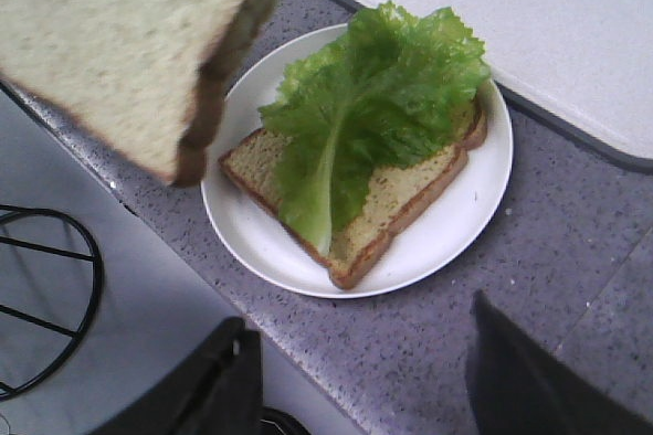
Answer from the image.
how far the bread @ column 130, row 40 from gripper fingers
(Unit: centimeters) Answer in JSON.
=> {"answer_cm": 13.6}
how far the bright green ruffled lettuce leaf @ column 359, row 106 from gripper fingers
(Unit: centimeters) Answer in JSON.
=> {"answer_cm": 20.1}
